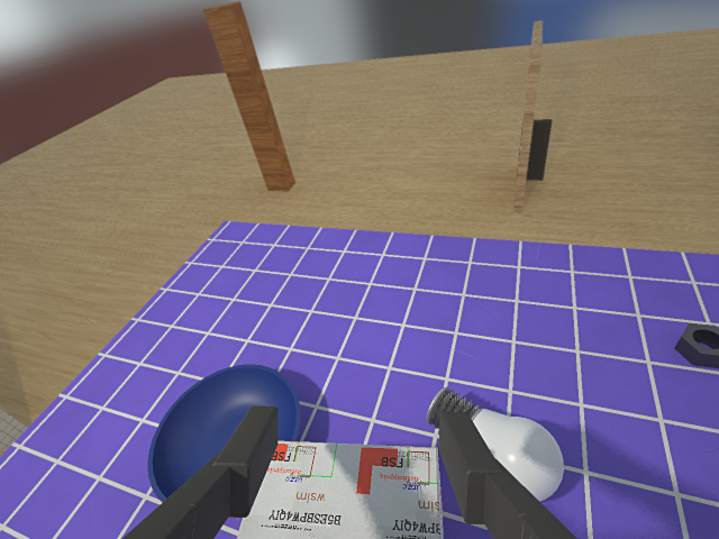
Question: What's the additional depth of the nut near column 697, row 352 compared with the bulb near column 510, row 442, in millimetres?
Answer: 51 mm.

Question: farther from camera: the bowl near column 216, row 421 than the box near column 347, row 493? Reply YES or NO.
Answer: YES.

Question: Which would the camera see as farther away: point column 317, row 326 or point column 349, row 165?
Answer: Point column 349, row 165.

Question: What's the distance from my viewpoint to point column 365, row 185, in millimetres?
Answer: 2292 mm.

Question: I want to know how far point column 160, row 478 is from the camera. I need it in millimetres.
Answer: 241 mm.

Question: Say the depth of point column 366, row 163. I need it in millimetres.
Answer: 2504 mm.

